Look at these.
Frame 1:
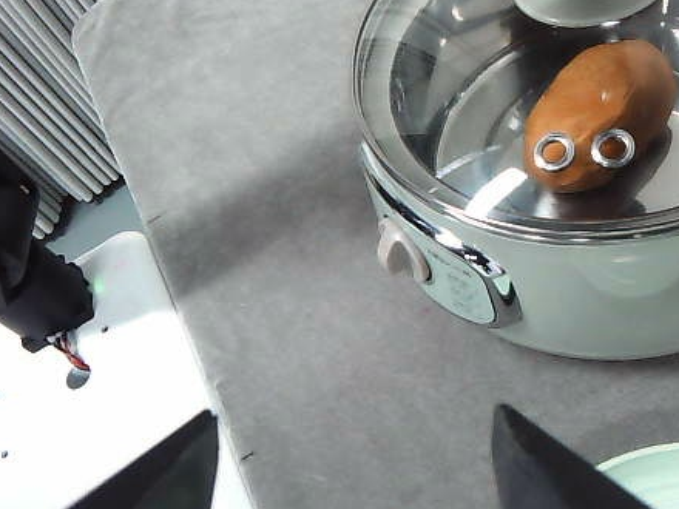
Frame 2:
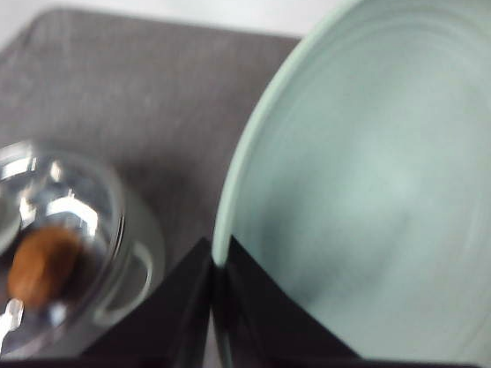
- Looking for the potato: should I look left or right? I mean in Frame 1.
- right
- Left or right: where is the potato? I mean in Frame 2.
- left
